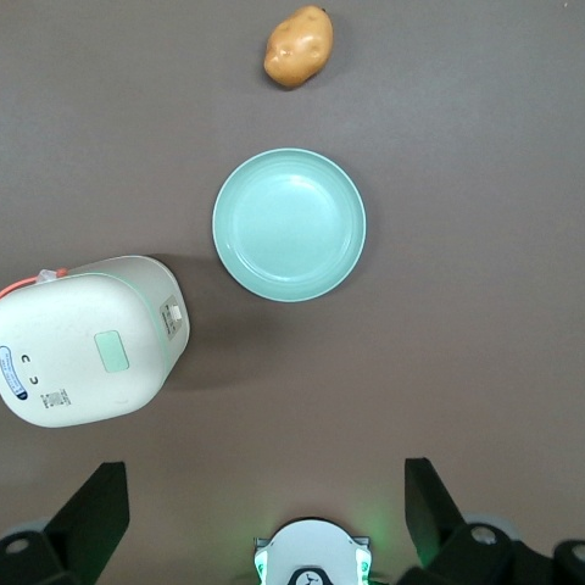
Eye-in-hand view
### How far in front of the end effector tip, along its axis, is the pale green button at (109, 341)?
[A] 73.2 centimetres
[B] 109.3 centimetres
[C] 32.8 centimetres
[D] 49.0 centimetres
[C]

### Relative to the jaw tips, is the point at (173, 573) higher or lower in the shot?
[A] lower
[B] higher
[A]

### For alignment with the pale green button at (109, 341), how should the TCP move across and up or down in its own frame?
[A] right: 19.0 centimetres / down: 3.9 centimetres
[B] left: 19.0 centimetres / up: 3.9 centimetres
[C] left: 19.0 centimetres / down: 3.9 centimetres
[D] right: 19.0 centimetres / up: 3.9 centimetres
[C]

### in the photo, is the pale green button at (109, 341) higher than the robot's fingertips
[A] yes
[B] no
[A]

